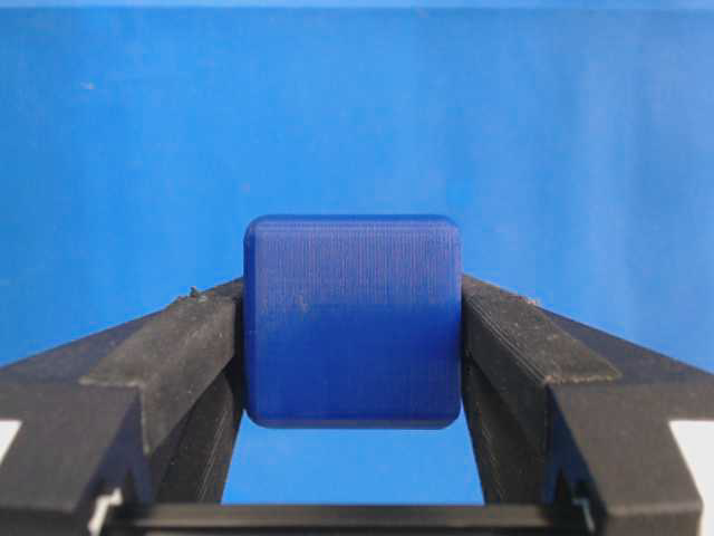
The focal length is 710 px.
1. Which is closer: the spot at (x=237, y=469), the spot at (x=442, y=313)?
The spot at (x=442, y=313), it seems.
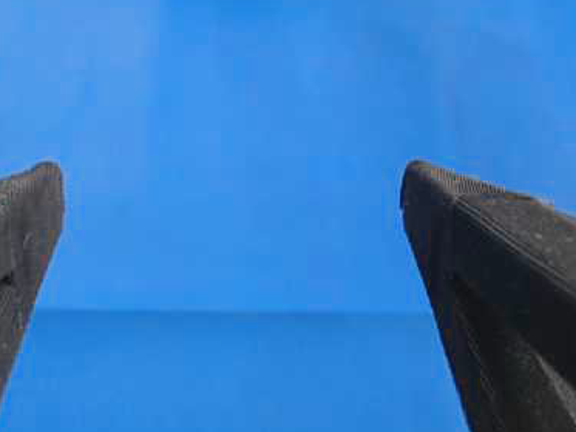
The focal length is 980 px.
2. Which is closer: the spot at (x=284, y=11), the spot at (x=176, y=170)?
The spot at (x=176, y=170), it seems.
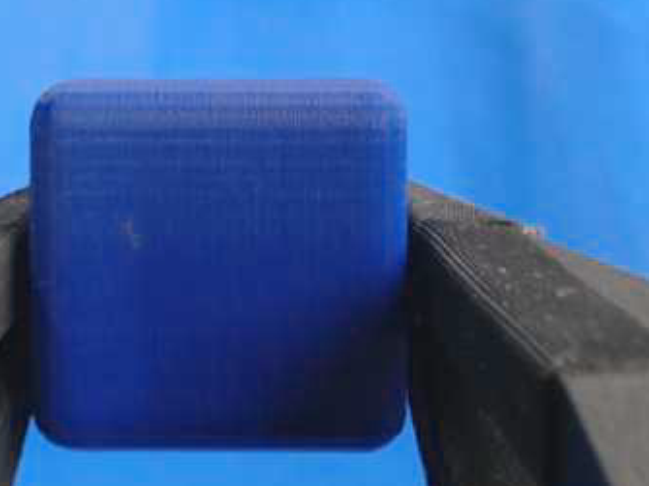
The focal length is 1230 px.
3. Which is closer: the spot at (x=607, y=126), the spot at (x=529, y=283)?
The spot at (x=529, y=283), it seems.
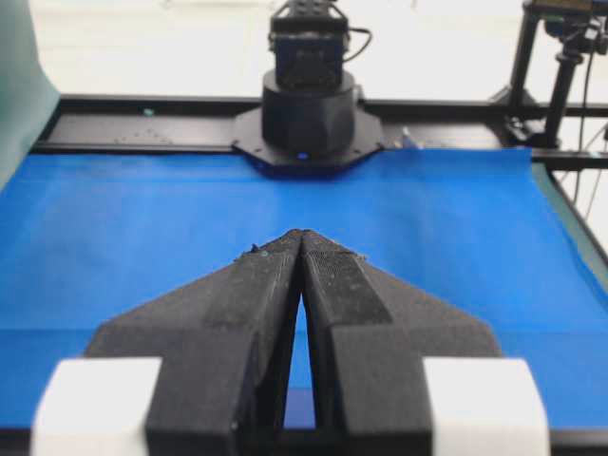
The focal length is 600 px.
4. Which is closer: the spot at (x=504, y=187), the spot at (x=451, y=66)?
The spot at (x=504, y=187), it seems.
